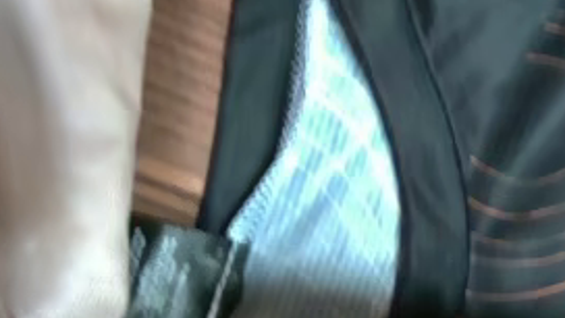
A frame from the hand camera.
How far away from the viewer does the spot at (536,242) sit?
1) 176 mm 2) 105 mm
1
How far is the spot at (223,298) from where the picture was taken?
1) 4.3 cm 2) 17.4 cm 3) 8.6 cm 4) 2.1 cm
2
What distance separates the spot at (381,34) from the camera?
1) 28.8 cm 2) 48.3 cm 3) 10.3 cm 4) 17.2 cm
4
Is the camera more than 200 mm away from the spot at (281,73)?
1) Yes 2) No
2
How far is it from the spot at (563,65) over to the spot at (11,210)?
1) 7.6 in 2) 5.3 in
2
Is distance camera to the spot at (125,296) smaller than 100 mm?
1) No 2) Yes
1
